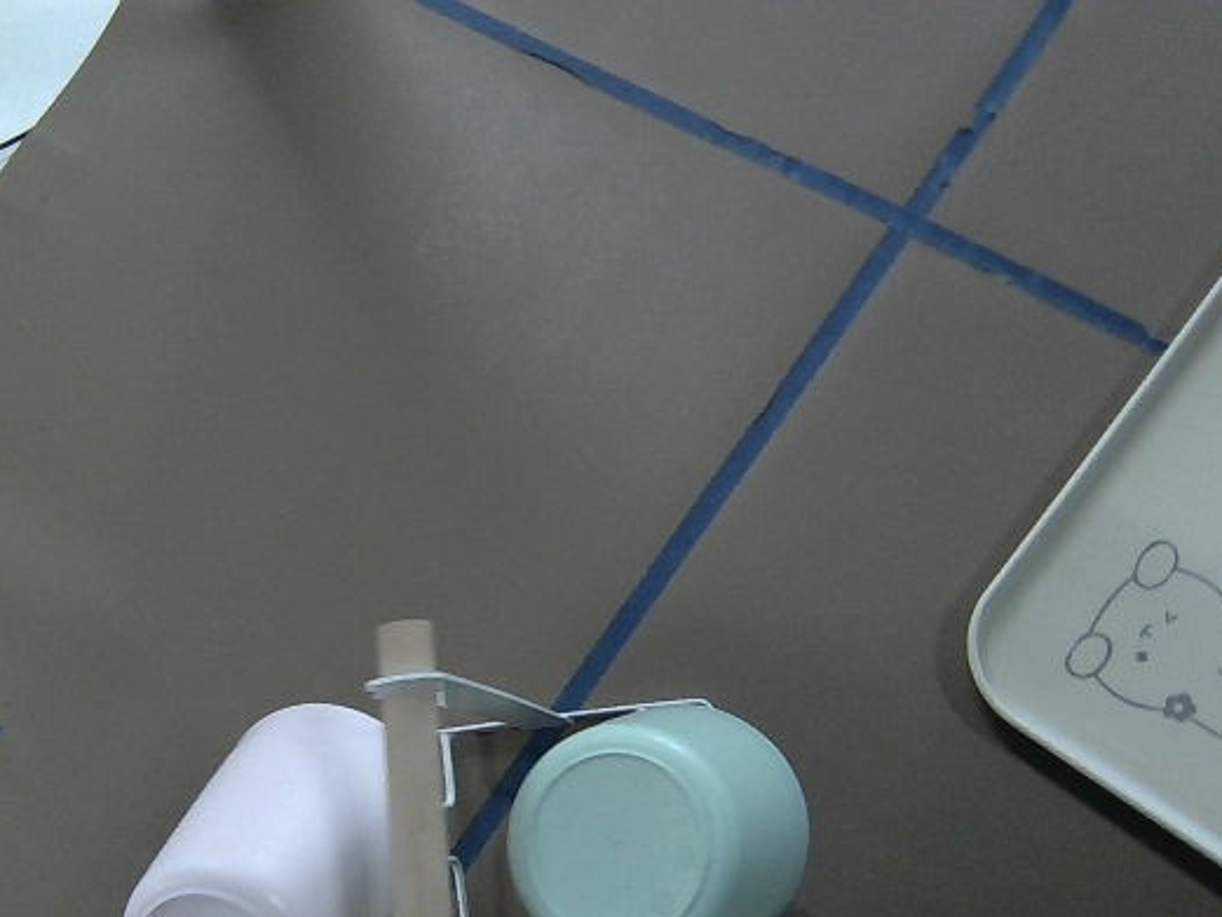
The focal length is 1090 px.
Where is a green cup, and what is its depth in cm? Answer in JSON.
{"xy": [657, 826], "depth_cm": 25.7}
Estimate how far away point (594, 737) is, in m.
0.266
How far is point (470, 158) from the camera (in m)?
0.438
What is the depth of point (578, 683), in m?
0.399
